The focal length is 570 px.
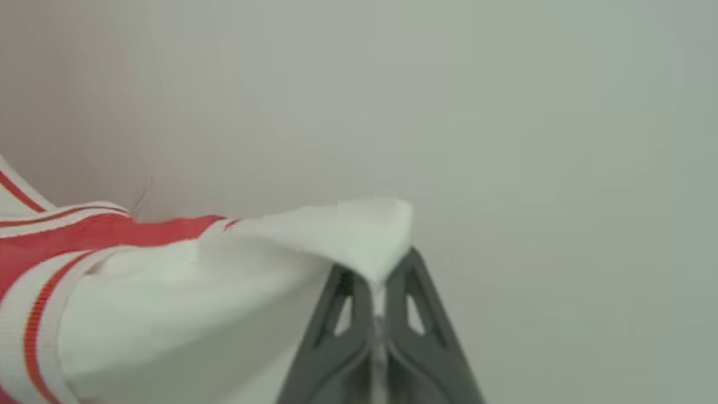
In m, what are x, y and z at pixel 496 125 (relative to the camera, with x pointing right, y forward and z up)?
(0.067, 0.275, 0.038)

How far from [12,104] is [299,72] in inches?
7.02

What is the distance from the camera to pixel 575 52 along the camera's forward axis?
0.26 m

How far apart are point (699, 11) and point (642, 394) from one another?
0.20 m

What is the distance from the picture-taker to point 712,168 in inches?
10.05

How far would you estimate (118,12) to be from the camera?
29.8cm

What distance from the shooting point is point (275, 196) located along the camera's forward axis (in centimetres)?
31.6

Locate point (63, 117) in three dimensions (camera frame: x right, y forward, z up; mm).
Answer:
(-169, 328, 49)

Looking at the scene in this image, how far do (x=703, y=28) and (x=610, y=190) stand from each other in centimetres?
8.1

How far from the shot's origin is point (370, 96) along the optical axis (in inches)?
11.18

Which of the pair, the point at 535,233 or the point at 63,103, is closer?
the point at 535,233

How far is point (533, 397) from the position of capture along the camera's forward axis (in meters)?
0.33

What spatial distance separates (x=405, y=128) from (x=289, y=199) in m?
0.08

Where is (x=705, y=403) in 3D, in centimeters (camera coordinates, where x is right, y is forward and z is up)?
(19.1, 29.7, -11.0)

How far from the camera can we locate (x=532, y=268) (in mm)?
298

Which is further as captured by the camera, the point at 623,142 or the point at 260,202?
the point at 260,202

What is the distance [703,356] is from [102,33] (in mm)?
361

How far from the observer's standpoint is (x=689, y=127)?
9.94 inches

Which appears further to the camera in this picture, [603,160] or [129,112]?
[129,112]

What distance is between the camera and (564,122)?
268mm

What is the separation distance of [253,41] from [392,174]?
0.317 feet
